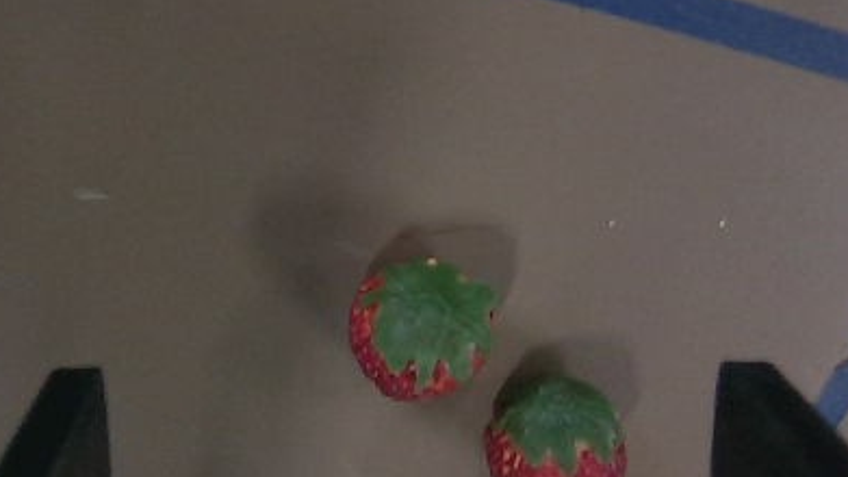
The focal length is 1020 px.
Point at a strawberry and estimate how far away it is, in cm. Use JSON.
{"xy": [556, 439], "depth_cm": 22.4}
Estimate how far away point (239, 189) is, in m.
0.222
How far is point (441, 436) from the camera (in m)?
0.254
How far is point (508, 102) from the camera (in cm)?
21.6
